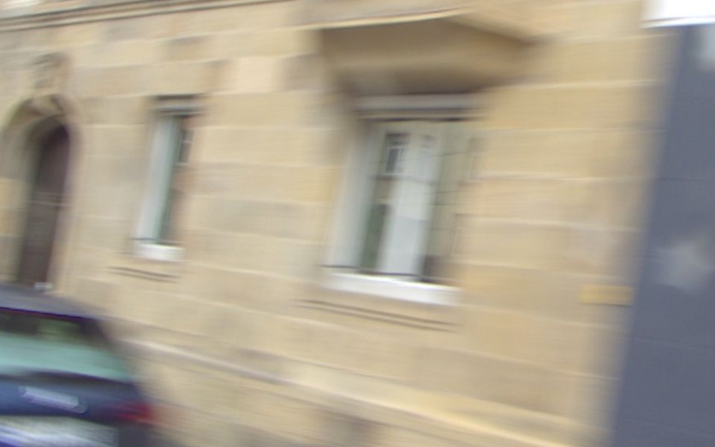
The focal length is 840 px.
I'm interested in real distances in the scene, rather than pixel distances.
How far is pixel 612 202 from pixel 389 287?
264 cm

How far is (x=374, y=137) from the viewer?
9.45m

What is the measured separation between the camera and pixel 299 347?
29.0 ft

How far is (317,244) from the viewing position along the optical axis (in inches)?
352

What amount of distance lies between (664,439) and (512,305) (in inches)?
70.0

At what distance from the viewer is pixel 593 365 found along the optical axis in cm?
648

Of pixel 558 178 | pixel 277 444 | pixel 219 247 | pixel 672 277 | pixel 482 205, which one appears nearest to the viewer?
pixel 672 277

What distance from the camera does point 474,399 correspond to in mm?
7198

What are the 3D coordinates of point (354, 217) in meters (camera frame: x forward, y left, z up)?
(9.06, 0.01, 0.06)

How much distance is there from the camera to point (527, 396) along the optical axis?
22.4 ft

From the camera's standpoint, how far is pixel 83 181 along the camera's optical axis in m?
12.2

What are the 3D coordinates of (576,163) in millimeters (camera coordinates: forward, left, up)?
(7006, -1823, 495)

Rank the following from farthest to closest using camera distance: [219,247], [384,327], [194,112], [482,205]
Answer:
[194,112], [219,247], [384,327], [482,205]

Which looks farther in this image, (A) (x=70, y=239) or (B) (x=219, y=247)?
(A) (x=70, y=239)

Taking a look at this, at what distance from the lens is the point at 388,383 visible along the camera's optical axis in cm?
790

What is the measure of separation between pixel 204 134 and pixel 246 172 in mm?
951

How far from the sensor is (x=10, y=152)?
14.0 metres

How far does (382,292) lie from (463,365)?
1.43m

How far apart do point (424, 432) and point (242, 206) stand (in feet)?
11.9

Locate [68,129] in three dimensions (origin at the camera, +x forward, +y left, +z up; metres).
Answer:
(12.93, 3.85, 1.16)

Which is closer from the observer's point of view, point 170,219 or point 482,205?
point 482,205

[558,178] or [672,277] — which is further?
[558,178]

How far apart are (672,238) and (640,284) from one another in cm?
43
